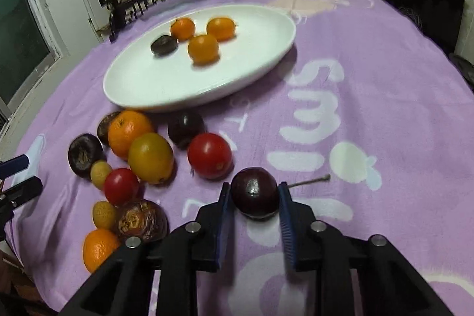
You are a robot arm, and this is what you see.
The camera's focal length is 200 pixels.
Input: Would a leftward swipe starting at the dark round cherry at x=256, y=197, as seen by the camera, head toward the yellow fruit at x=150, y=158?
Output: yes
Input: In a horizontally flipped copy of this image, which side of the dark round cherry at x=256, y=197 would the yellow fruit at x=150, y=158 be on, right or left?
Output: right
